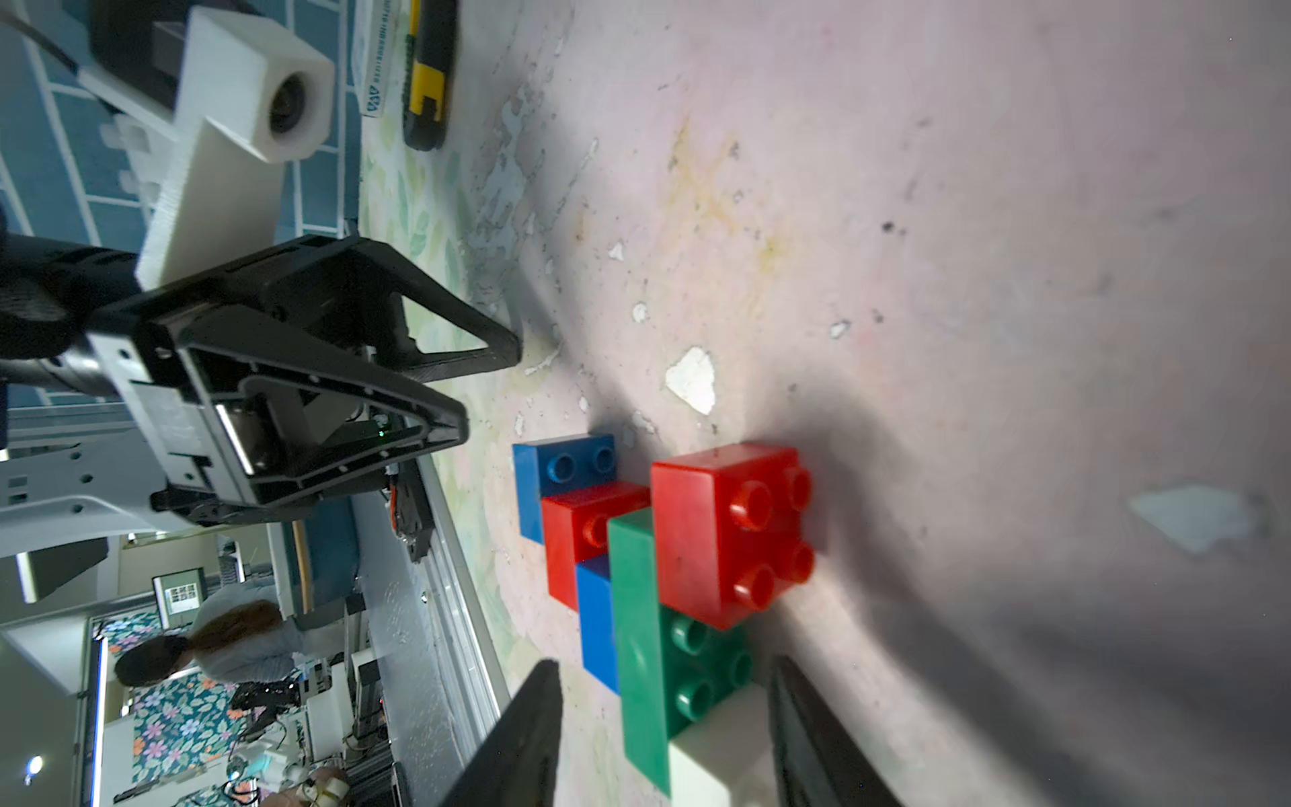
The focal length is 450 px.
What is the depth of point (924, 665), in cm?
9.3
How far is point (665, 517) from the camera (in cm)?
10.1
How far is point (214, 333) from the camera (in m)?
0.132
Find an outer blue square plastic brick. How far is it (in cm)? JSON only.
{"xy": [561, 465], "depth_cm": 15.3}
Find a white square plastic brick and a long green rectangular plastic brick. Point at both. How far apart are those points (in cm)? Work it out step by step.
White square plastic brick: at (720, 763), depth ≈ 9.9 cm
Long green rectangular plastic brick: at (636, 615), depth ≈ 11.1 cm
Offset in the image plane ≈ 3.1 cm
Depth offset = 11.1 - 9.9 = 1.2 cm
Total distance = √(offset in the image plane² + depth offset²) = √(3.1² + 1.2²) = 3.3 cm
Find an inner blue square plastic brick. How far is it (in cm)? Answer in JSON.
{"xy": [597, 627], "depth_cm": 12.9}
